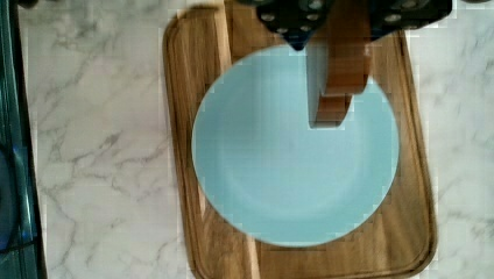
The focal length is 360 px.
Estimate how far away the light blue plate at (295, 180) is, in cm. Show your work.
Actual span ≈ 24.9 cm
Edges: (198, 113), (388, 188)
Apparent span = √((388 - 198)² + (188 - 113)²) = 204 px
Distance from the camera = focal length × actual span / apparent span = 360 × 24.9 / 204 = 43.9 cm
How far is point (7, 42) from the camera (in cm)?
51.0
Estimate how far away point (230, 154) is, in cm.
45.9
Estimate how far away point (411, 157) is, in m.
0.453
